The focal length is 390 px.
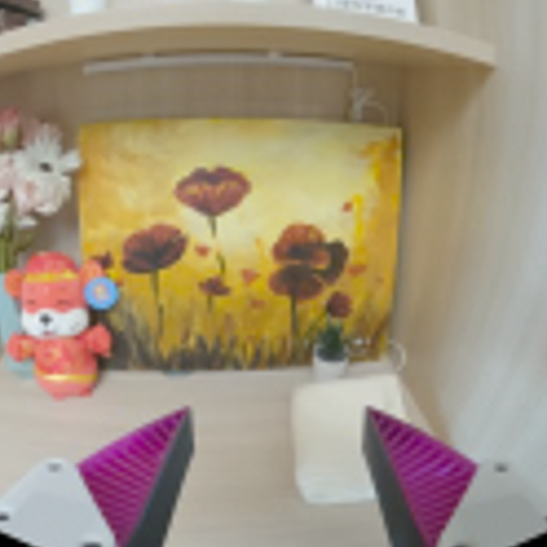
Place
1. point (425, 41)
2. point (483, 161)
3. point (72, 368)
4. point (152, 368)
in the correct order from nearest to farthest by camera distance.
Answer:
1. point (425, 41)
2. point (483, 161)
3. point (72, 368)
4. point (152, 368)

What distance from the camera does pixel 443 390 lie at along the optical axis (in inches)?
19.03

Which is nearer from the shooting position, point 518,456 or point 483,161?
point 518,456

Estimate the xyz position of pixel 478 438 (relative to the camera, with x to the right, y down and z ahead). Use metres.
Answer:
(0.250, 0.204, 0.391)

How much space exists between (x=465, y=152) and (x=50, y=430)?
676mm

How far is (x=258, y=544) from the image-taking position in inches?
13.82

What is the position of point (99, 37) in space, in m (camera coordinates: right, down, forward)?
(-0.165, -0.221, 0.286)

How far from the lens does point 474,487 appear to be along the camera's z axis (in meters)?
0.084

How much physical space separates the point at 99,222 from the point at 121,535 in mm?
522

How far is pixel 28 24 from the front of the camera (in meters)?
0.361

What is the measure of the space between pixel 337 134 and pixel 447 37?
246 millimetres

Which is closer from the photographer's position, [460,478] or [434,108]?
[460,478]

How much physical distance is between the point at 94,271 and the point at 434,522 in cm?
53.9

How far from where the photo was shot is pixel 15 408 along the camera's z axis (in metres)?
0.487

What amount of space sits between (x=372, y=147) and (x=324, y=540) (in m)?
0.530

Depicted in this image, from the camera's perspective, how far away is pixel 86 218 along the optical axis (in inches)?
20.46

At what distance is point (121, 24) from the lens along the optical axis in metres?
0.265

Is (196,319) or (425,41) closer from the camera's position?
(425,41)

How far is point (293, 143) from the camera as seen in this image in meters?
0.527

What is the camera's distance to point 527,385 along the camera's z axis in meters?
0.315

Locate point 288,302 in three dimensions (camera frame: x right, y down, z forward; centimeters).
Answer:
(2.4, 4.4, 59.3)

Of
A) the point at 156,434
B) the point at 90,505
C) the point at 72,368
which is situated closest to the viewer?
the point at 90,505

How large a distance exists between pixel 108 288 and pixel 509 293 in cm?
51.7
